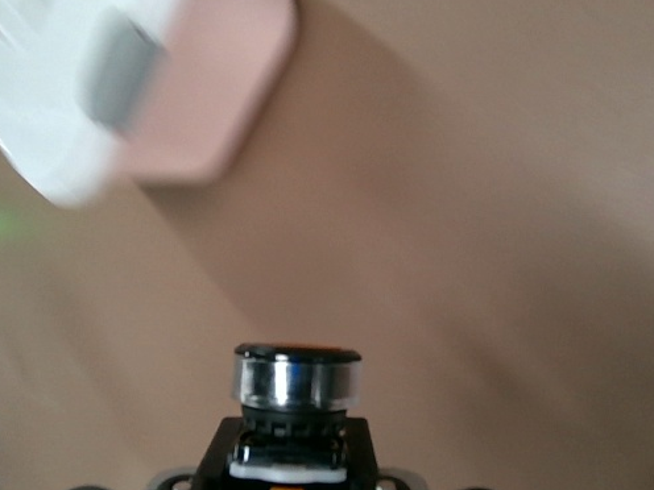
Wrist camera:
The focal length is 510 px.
From this vantage point, how far off is the surface at (x=586, y=345)? Answer: About 31.2 cm from the camera.
Find the distance between the surface at (x=361, y=229) and the switch at (x=297, y=401). Answer: 27.1 cm or so.
Find the distance between the switch at (x=297, y=401) and the camera. Answer: It's about 13.3 cm away.
camera to the surface at (x=52, y=407) distance pls Answer: The surface at (x=52, y=407) sits about 65.4 cm away.
Depth reading at the surface at (x=514, y=262)? Answer: Roughly 33.5 cm.
